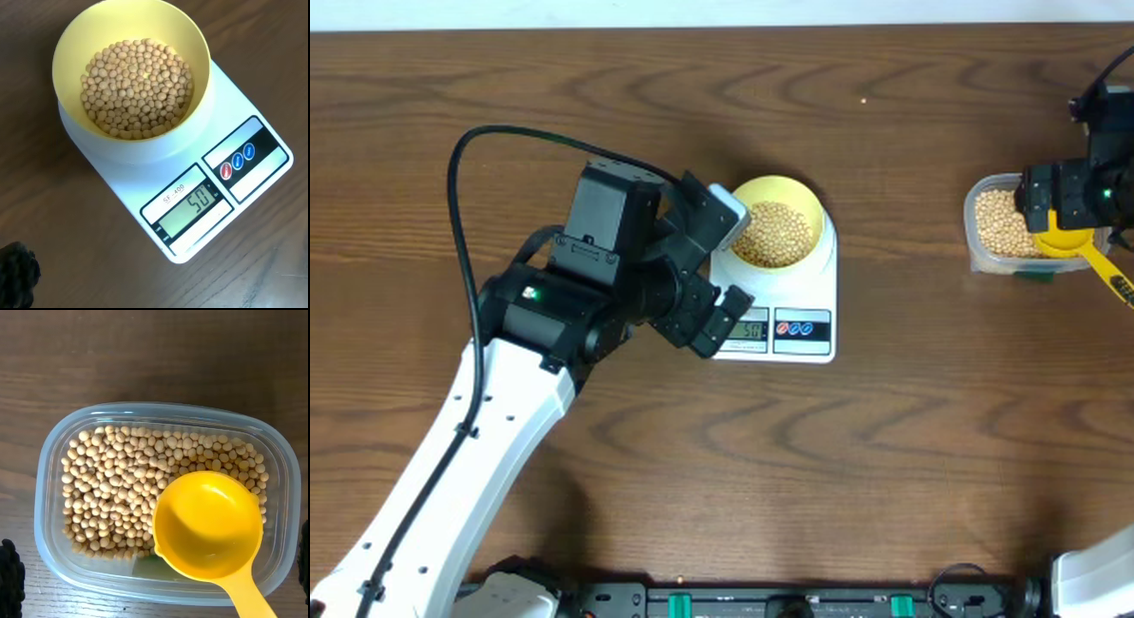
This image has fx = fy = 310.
the pale yellow bowl at (69, 64) relative offset (hand frame):
90 mm to the left, 26 mm up, 180 mm forward.
the white scale at (257, 185) observed depth:
288 mm.
the white scale at (257, 185) L/R:
Right.
